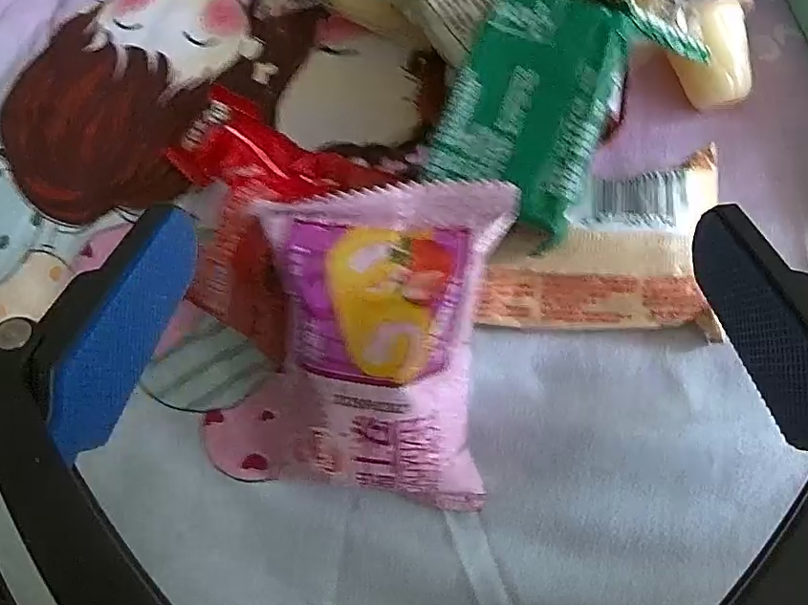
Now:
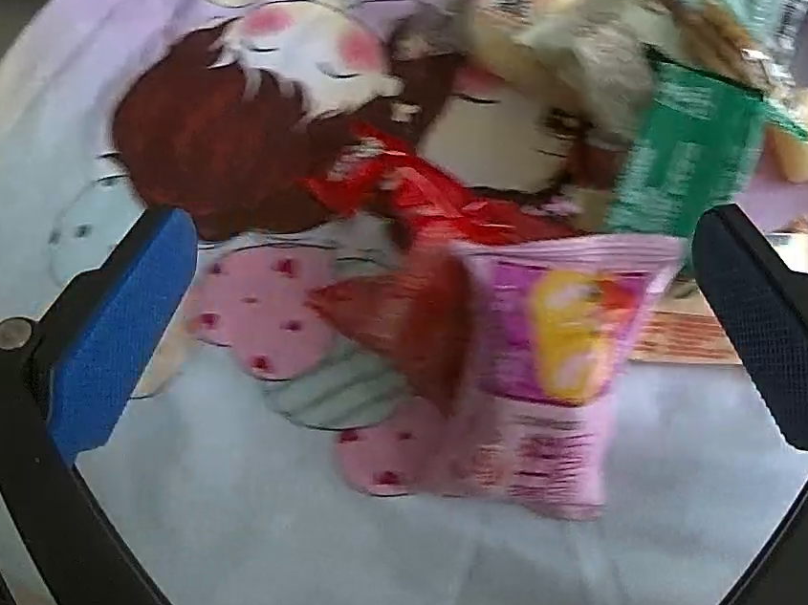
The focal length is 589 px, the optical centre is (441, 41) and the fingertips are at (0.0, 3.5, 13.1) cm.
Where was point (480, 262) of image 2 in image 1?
[277, 222]
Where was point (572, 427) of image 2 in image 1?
[402, 409]
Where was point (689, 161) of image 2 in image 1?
[526, 91]
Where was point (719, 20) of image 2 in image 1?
out of view
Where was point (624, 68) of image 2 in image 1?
out of view
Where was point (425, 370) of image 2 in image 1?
[264, 344]
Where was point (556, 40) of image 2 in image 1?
out of view
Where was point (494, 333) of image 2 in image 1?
[297, 302]
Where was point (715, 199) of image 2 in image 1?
[573, 135]
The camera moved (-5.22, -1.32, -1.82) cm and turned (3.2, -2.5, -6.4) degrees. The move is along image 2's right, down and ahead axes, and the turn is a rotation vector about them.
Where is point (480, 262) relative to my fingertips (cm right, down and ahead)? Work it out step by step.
Same point in image 1: (277, 222)
Lens distortion: small
Without the rotation = (277, 222) rotated by (-3.2, 2.5, 6.4) degrees = (281, 238)
Disparity in x = 281 − 480 = -199 px
Pixels from centre = 281 − 441 = -160 px
Depth = (focal length × move right − pixels from centre × move ahead) ÷ disparity = (589 × (-5.22) − (-160) × (-1.82)) ÷ (-199) = (-3074.58 − 291.2) ÷ (-199) = -3365.78 ÷ (-199) = 16.9 cm
Right of the camera ≈ 1.2 cm
Down from the camera ≈ 6.7 cm
Offset = (right, down, depth) − fingertips = (1.2, 6.7, 16.9) − (0.0, 3.5, 13.1) = (1.2, 3.2, 3.8) cm
If I closed now, would that point be between the fingertips? no
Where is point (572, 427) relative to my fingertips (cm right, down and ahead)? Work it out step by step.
Same point in image 1: (402, 409)
Lens distortion: too large to triangulate
Depth ≈ 13.9 cm
Right of the camera ≈ 3.7 cm
Down from the camera ≈ 11.0 cm
Offset = (right, down, depth) − fingertips = (3.7, 11.0, 13.9) − (0.0, 3.5, 13.1) = (3.7, 7.5, 0.8) cm
If I closed now, would that point be between the fingertips? no
